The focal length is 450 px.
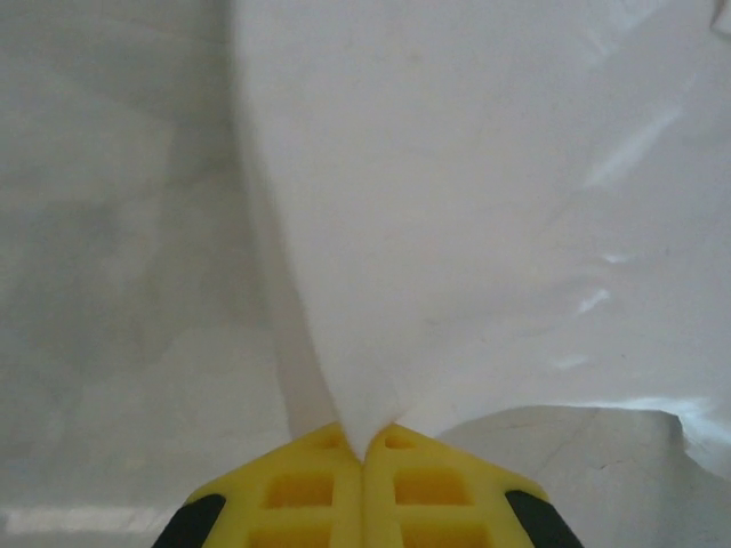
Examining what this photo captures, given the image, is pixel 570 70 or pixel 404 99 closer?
pixel 404 99

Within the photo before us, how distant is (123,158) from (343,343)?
123 mm

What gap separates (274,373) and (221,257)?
5.6 centimetres

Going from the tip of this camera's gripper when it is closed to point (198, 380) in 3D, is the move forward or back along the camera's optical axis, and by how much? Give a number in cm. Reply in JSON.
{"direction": "forward", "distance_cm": 8.7}

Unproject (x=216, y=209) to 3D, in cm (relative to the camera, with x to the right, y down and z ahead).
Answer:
(-5.7, -2.6, 17.9)

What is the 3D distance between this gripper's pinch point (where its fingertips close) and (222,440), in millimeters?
116

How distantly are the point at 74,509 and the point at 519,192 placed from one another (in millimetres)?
270

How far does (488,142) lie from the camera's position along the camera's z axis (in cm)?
26.2

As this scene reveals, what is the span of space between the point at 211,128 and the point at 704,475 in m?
0.570

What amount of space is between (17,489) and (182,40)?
0.169 meters

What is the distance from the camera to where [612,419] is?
35.4 cm

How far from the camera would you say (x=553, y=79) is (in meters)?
0.287

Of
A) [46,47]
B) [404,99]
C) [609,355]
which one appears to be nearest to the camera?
[46,47]

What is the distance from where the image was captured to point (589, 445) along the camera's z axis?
339 mm

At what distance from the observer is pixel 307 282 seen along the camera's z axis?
0.682 feet

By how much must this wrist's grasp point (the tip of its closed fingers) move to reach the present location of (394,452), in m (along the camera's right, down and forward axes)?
(0.005, -0.006, -0.018)

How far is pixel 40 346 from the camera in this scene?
5.95 inches

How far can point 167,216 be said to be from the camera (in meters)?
0.170

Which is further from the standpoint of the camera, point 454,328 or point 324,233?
point 454,328

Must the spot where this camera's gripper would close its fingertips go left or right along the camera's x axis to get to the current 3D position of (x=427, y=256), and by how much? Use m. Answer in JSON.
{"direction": "right", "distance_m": 0.036}

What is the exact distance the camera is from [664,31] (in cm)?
34.3

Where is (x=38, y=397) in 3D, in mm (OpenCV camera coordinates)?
(-110, 42, 152)

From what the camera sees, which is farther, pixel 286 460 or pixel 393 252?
pixel 393 252

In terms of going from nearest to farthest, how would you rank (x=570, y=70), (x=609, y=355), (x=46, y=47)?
(x=46, y=47), (x=570, y=70), (x=609, y=355)

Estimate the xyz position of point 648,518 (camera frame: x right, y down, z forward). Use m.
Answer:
(0.262, 0.220, 0.401)

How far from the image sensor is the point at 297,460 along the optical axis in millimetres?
73

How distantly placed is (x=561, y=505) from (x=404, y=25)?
33.5 cm
